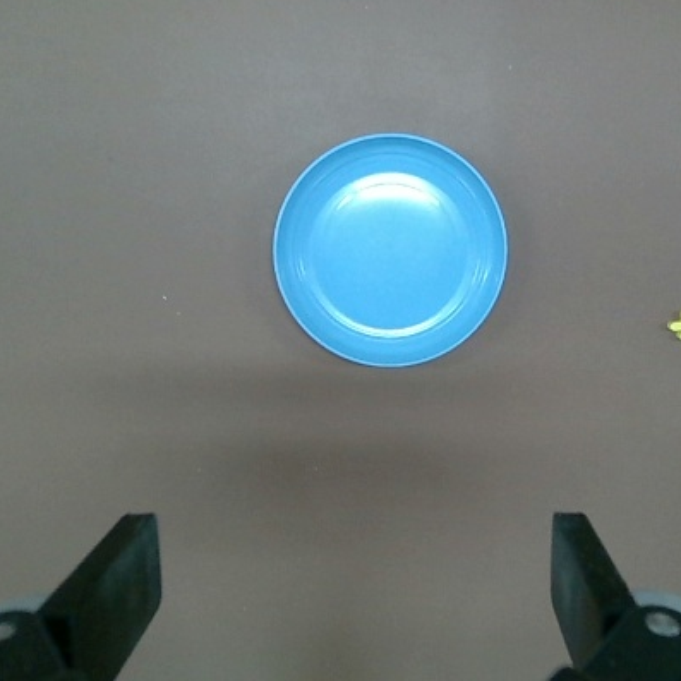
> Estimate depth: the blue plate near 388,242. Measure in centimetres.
57.8 centimetres
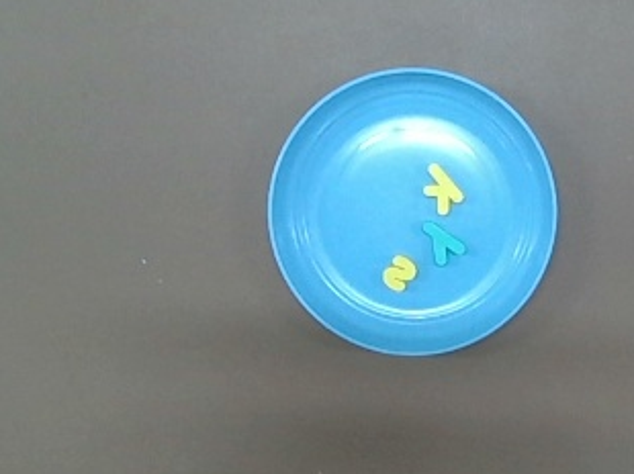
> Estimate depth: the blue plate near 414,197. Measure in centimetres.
55.8 centimetres
